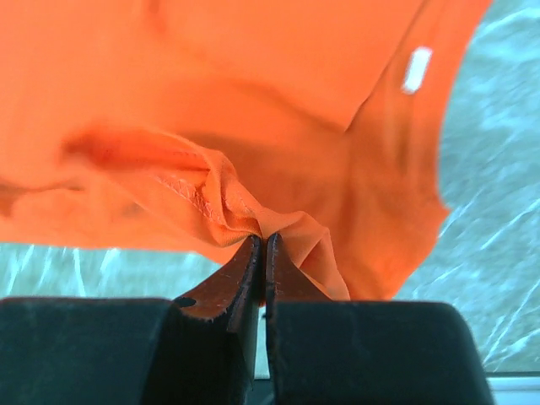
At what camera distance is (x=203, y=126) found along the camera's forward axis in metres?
0.22

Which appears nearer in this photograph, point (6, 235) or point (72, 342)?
point (72, 342)

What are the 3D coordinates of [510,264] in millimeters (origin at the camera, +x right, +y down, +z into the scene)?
(212, 58, 297)

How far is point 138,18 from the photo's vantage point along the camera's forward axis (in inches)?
7.71

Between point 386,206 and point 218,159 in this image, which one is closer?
point 218,159

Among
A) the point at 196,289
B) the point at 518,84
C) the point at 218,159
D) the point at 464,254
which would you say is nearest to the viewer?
the point at 196,289

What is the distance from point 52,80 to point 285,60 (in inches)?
5.69

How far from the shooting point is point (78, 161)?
0.677 feet

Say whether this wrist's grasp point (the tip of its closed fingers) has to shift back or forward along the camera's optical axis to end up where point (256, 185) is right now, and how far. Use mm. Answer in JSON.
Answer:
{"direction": "forward", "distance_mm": 91}

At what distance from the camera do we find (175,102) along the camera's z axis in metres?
0.21

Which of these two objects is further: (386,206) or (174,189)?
(386,206)

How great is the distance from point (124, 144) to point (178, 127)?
3.7 centimetres

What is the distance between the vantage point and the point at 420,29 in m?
0.22

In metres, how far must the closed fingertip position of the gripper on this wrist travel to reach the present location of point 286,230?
0.01

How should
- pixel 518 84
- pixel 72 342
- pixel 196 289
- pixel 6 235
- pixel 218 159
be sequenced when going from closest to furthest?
pixel 72 342 → pixel 196 289 → pixel 218 159 → pixel 6 235 → pixel 518 84

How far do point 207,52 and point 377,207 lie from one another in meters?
0.16

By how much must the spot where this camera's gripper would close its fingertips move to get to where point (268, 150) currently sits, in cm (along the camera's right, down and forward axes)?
(0.0, -5.4, 8.3)

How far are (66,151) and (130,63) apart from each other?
0.07 metres

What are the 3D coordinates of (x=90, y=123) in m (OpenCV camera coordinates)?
(-0.118, -0.049, 0.208)

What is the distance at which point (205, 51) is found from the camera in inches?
8.15

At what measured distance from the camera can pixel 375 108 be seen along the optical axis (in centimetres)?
23.4

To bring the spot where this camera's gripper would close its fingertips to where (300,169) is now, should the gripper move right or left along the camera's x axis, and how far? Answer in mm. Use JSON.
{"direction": "right", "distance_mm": 23}

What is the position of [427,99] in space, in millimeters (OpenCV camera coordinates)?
(108, -73, 237)

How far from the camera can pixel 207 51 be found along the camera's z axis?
8.16 inches

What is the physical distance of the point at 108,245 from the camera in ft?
0.76

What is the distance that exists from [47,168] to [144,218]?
6.8 cm

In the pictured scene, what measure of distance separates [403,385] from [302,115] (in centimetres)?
21.3
